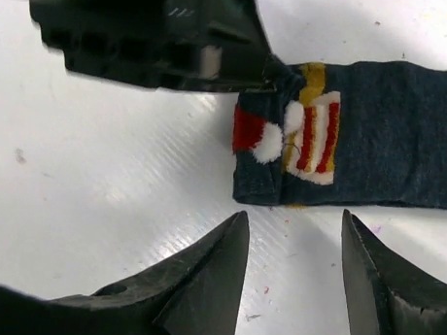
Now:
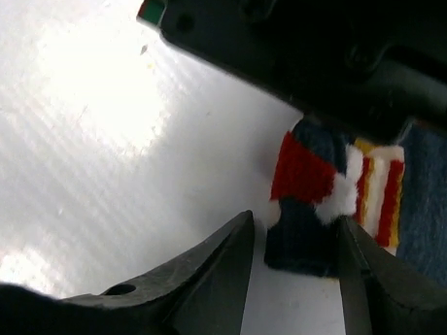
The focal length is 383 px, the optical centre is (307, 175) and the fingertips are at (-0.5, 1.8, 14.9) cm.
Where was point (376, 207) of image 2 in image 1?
[321, 143]
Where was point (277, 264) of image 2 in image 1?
[241, 198]
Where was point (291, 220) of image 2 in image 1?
[240, 164]
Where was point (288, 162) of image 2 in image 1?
[235, 126]
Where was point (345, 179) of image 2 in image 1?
[283, 127]
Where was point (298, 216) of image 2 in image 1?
[244, 160]
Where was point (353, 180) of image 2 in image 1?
[293, 126]
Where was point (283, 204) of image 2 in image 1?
[237, 156]
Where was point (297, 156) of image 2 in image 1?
[238, 118]
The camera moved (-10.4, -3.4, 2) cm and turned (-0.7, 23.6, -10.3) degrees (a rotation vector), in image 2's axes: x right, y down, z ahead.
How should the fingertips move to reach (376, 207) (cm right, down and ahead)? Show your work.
In image 1: (321, 143)
Lens distortion: small
Without the rotation = (321, 143) rotated by (0.7, -23.6, 10.3) degrees = (164, 124)
Shift in x = 164 - 376 = -212 px
Pixels from centre = 164 - 307 = -143 px
Depth = (focal length × move right - pixels from centre × move ahead) / shift = (383 × (-10.4) - (-143) × 2) / (-212) = (-3983.2 - (-286)) / (-212) = -3697.2 / (-212) = 17.4 cm
Right of the camera = (x - centre x) × depth / focal length = (376 - 307) × 17.4 / 383 = 3.1 cm
Down from the camera = (y - centre y) × depth / focal length = (207 - 175) × 17.4 / 383 = 1.5 cm
From the fingertips = (right, down, depth) - fingertips = (3.1, 1.5, 17.4) - (-0.5, 1.8, 14.9) = (3.6, -0.3, 2.5) cm
Is that point where the fingertips would close? no
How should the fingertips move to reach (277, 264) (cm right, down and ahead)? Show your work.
In image 1: (241, 198)
Lens distortion: small
Without the rotation = (241, 198) rotated by (0.7, -23.6, 10.3) degrees = (52, 167)
Shift in x = 52 - 277 = -225 px
Pixels from centre = 52 - 307 = -255 px
Depth = (focal length × move right - pixels from centre × move ahead) / shift = (383 × (-10.4) - (-255) × 2) / (-225) = (-3983.2 - (-510)) / (-225) = -3473.2 / (-225) = 15.4 cm
Right of the camera = (x - centre x) × depth / focal length = (277 - 307) × 15.4 / 383 = -1.2 cm
Down from the camera = (y - centre y) × depth / focal length = (264 - 175) × 15.4 / 383 = 3.6 cm
From the fingertips = (right, down, depth) - fingertips = (-1.2, 3.6, 15.4) - (-0.5, 1.8, 14.9) = (-0.7, 1.8, 0.5) cm
Is that point where the fingertips would close? maybe
